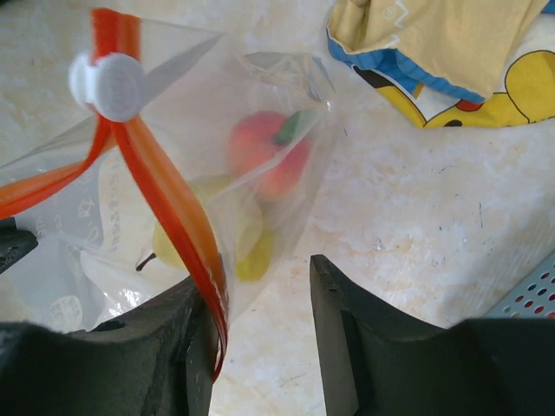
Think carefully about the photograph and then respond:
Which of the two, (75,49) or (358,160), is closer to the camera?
(358,160)

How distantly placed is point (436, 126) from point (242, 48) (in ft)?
0.68

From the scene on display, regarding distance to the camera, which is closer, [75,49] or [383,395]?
[383,395]

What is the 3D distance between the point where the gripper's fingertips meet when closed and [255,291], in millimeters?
215

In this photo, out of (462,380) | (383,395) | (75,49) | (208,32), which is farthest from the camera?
(75,49)

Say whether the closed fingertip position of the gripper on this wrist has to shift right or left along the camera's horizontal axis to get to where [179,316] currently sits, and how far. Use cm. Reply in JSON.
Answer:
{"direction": "left", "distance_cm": 1.9}

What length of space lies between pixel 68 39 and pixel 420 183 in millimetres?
415

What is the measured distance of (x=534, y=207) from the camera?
31.6 centimetres

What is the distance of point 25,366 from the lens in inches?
1.27

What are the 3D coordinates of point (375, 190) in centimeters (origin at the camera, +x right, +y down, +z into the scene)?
(9.7, -2.1, 33.9)

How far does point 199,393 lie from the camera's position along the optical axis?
0.09 metres

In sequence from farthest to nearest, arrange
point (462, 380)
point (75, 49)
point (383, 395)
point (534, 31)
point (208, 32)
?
point (75, 49)
point (208, 32)
point (534, 31)
point (383, 395)
point (462, 380)

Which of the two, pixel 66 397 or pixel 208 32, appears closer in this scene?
pixel 66 397

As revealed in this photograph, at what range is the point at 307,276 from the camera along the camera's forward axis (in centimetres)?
35.5

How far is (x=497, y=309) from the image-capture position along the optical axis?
1.038 feet

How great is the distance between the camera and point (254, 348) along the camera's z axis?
0.37 m

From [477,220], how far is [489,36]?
0.535 feet

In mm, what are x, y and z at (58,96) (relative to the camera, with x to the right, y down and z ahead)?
(-253, -132, 388)

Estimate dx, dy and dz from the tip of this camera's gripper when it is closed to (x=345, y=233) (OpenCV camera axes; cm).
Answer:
(7.3, 0.3, 19.7)

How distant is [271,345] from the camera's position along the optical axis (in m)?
0.36

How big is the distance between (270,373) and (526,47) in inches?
15.80

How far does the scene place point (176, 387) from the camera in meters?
0.07

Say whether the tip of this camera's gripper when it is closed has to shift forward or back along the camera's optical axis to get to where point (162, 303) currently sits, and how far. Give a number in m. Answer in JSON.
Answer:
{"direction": "back", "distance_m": 0.061}

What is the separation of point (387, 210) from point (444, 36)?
161 mm

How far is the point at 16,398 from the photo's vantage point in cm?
3.1

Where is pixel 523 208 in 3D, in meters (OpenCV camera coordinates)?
(0.233, -0.002, 0.318)

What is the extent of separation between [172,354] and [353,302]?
4.6 centimetres
